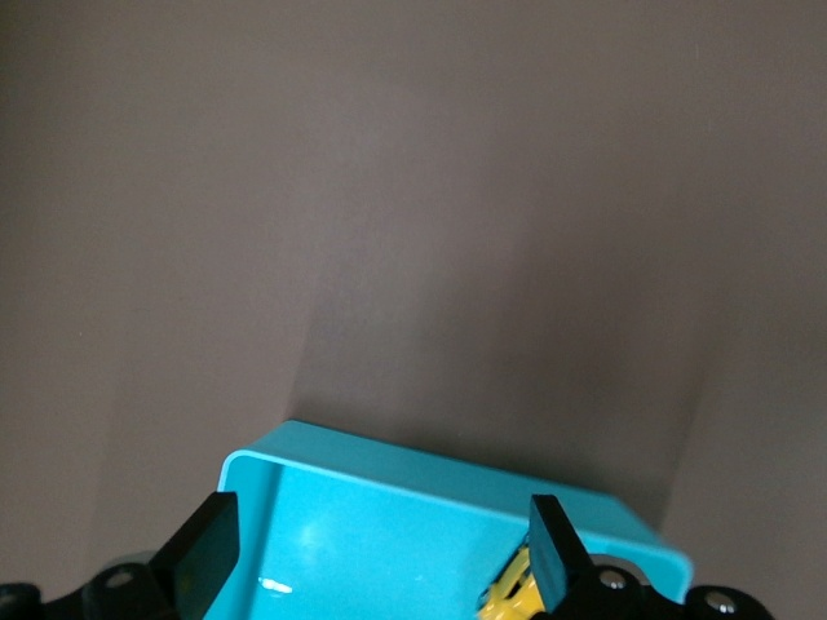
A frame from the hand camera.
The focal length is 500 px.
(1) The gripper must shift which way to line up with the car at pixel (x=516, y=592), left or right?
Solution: Right for the car at pixel (x=516, y=592).
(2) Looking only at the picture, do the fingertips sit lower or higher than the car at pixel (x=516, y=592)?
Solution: The fingertips are higher in the picture.
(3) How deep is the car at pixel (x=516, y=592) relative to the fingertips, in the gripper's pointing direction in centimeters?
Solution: Around 22.0 centimetres forward.
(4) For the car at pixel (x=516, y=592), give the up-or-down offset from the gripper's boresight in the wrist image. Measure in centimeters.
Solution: It's 18.0 centimetres down.
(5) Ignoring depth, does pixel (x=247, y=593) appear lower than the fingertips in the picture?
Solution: Yes.
